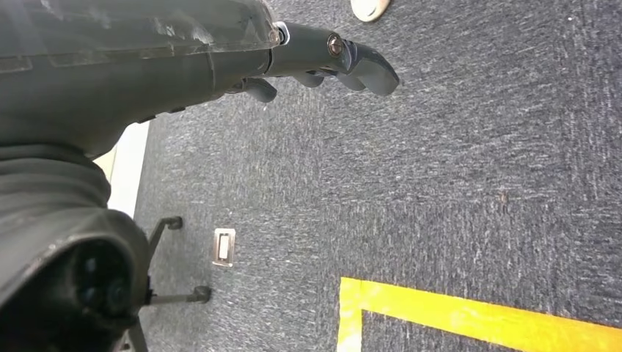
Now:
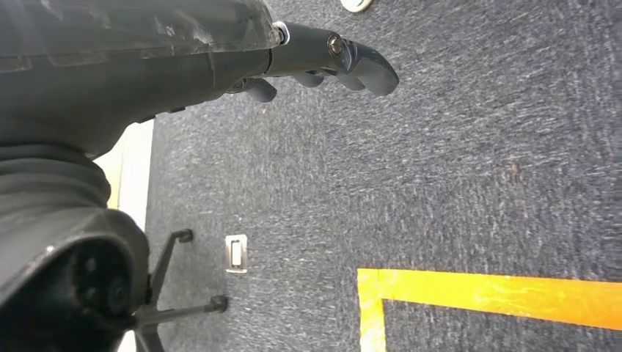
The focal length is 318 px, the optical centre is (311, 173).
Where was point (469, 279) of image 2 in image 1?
[447, 301]
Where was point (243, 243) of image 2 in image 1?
[231, 237]
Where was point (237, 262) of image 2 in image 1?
[223, 255]
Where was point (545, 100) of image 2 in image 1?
[540, 136]
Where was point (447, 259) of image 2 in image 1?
[429, 279]
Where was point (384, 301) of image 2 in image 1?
[364, 312]
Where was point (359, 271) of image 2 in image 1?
[343, 280]
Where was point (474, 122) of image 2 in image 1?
[470, 148]
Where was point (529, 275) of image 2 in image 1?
[506, 304]
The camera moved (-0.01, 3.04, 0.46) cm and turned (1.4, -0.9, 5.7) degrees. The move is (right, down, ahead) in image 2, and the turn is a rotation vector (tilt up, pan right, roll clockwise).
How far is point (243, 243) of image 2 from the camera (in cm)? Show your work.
Match in image 1: (231, 237)
Lens distortion: small
With the camera's turn undone = (231, 237) rotated by (-1.4, 0.9, -5.7) degrees = (243, 252)
Disparity in y = 252 − 243 = 9 px, too small to triangulate
Depth ≈ 98.7 cm
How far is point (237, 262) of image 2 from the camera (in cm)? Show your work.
Match in image 1: (223, 255)
Lens distortion: small
With the camera's turn undone = (223, 255) rotated by (-1.4, 0.9, -5.7) degrees = (237, 271)
Disparity in y = 271 − 262 = 9 px, too small to triangulate
Depth ≈ 99.6 cm
